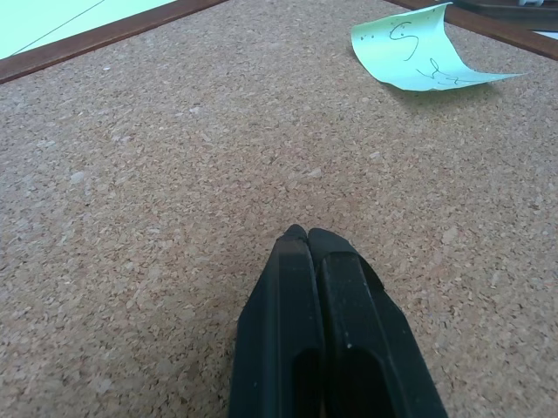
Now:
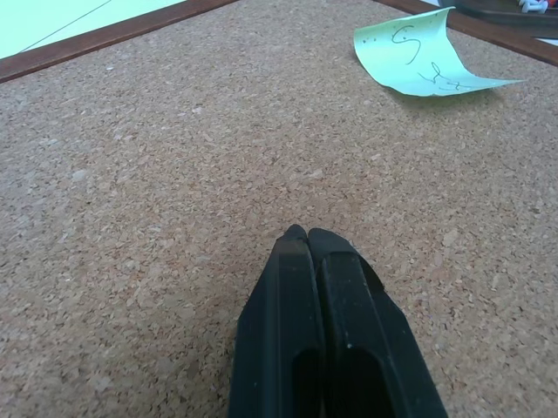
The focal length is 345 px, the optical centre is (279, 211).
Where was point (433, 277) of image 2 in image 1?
[433, 275]
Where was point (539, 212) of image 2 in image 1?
[538, 208]
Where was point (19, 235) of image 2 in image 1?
[18, 238]
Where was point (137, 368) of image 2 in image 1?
[137, 370]
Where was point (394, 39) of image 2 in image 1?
[392, 36]
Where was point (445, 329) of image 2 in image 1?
[444, 327]
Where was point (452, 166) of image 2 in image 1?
[451, 163]
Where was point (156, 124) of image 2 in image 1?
[154, 124]
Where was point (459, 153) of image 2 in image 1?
[458, 150]
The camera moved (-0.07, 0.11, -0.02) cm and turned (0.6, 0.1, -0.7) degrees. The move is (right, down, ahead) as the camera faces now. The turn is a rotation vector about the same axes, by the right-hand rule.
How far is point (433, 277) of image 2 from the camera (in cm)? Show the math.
Same point in image 1: (433, 275)
Lens distortion: small
With the camera's turn undone = (433, 275) rotated by (-0.6, -0.1, 0.7) degrees = (432, 281)
Disparity in y = 281 - 277 = 4 px, too small to triangulate
Estimated depth: about 10.1 cm
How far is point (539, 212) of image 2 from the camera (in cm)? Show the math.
Same point in image 1: (538, 208)
Lens distortion: small
With the camera's turn undone = (538, 208) rotated by (-0.6, -0.1, 0.7) degrees = (537, 215)
Disparity in y = 215 - 212 = 3 px, too small to triangulate
Estimated depth: about 11.7 cm
